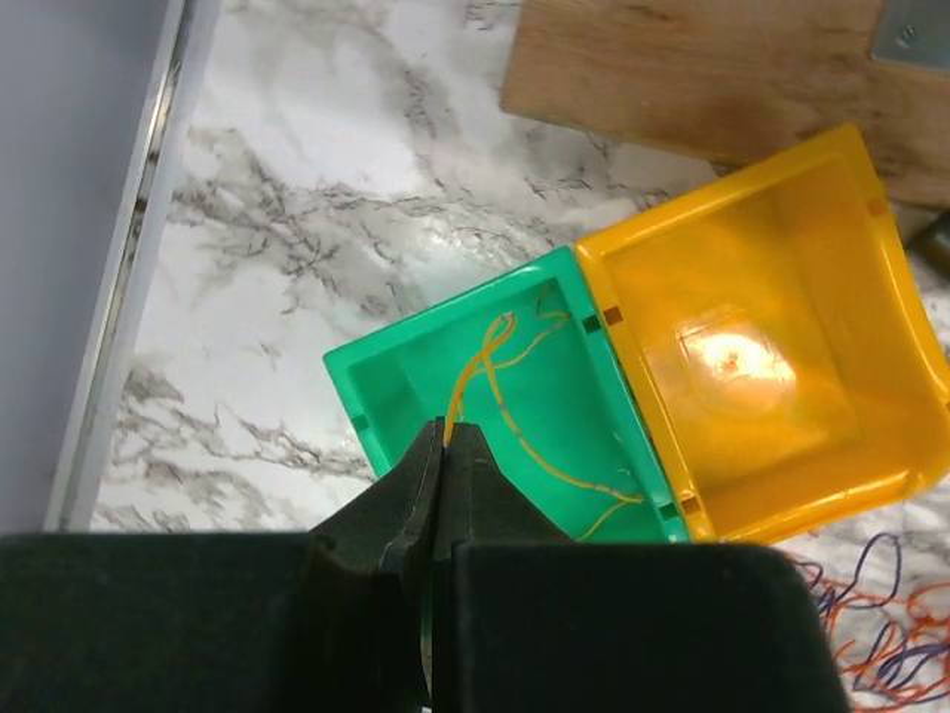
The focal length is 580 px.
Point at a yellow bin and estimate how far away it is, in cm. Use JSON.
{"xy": [757, 297], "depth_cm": 30.8}
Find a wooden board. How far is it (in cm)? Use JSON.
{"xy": [723, 80], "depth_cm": 28.8}
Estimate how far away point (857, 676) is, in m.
0.330
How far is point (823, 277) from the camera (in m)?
0.283
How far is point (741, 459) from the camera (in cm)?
31.9
